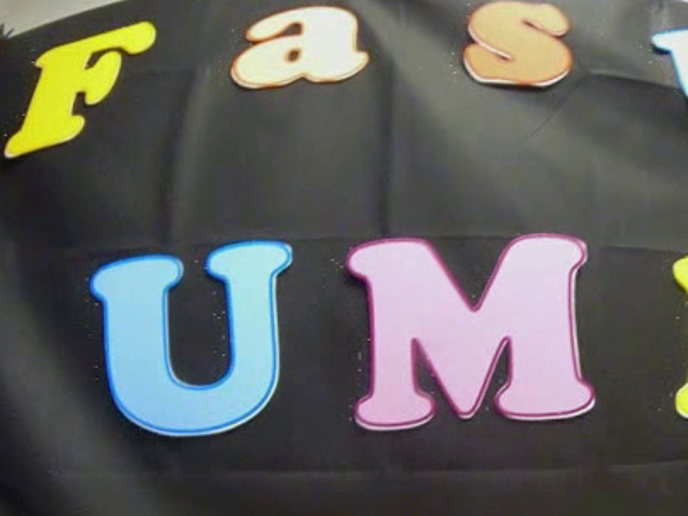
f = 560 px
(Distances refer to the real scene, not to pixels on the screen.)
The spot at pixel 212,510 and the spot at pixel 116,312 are 38.0 cm apart.
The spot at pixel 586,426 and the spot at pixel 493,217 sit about 39.6 cm from each other.
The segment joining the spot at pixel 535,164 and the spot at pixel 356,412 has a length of 53.8 cm.
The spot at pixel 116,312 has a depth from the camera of 84.4 cm.
